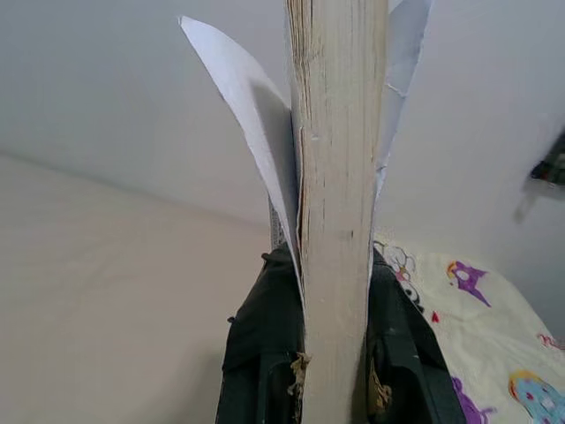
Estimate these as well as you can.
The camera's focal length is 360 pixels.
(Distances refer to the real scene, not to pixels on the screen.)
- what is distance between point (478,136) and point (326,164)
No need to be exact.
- Around 0.90 metres.
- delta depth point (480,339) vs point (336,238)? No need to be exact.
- Around 0.63 metres.
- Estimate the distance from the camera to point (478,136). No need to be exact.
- Around 0.84 metres.
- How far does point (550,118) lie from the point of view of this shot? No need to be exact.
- Around 0.83 metres.
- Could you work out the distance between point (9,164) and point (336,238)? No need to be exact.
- Around 1.02 metres.
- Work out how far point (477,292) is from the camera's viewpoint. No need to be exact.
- Around 0.83 metres.
